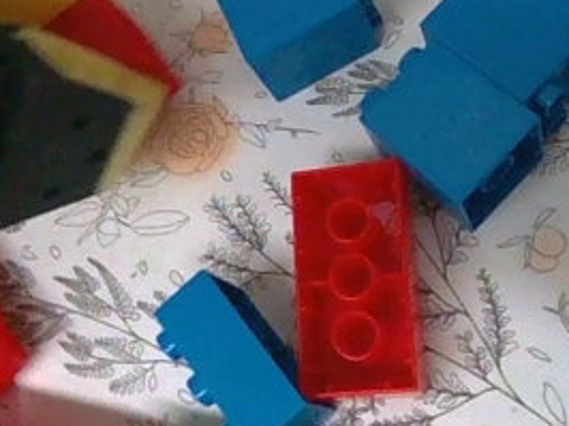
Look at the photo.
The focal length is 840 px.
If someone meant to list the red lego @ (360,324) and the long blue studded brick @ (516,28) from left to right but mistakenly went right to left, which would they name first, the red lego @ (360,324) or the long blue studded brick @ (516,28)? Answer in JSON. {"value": "the long blue studded brick"}
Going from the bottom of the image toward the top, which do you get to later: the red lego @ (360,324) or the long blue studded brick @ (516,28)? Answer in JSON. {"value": "the long blue studded brick"}
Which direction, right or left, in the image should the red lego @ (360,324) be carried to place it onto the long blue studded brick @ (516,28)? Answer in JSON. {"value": "right"}
